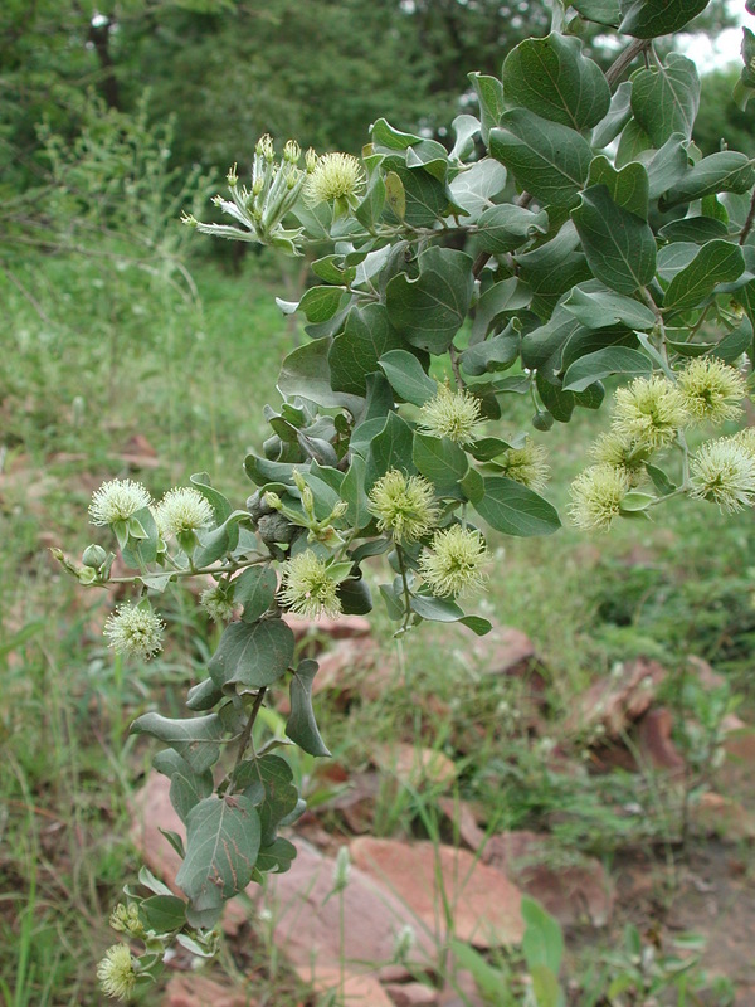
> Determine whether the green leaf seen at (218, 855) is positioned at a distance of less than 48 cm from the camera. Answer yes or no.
No.
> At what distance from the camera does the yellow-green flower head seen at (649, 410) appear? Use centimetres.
Roughly 72.5 cm.
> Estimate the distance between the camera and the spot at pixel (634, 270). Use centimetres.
75.3 cm, roughly.
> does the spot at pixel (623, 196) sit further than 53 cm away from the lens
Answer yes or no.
Yes.
